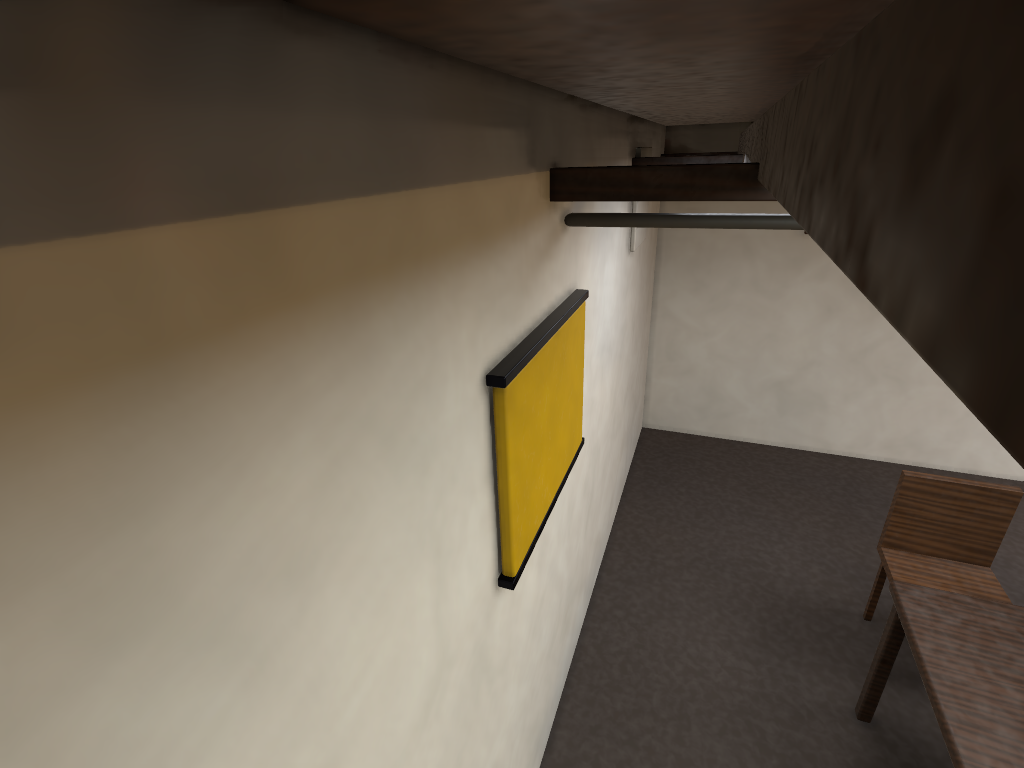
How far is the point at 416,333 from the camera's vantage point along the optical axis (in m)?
0.888

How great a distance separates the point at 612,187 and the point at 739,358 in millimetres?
3588

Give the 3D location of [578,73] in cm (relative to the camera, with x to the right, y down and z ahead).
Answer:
(14.8, -69.3, 114.7)

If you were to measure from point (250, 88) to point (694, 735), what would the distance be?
2.965 metres

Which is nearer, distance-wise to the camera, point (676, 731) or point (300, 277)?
point (300, 277)

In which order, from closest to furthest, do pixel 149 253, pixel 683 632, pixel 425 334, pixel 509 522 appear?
pixel 149 253 → pixel 425 334 → pixel 509 522 → pixel 683 632

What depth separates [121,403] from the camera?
1.458 feet

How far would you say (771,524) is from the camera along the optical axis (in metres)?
3.767

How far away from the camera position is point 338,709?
2.630ft

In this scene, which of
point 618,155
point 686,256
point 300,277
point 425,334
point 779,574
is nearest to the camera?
point 300,277

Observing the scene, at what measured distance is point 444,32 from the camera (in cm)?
72.0

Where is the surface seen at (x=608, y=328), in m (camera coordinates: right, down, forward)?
(0.502, -0.289, 2.673)

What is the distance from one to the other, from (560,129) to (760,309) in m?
3.424

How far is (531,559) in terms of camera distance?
5.828 feet

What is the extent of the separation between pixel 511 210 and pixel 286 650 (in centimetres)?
99.0

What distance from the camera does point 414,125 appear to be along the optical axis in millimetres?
809

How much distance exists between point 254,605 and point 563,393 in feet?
4.025

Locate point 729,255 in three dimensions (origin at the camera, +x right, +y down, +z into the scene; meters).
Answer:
(1.797, -1.062, 4.248)

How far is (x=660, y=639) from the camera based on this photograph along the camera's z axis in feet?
9.567

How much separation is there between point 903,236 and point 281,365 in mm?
589

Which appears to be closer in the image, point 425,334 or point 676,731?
point 425,334

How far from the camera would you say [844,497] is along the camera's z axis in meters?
4.024

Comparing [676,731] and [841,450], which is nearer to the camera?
[676,731]
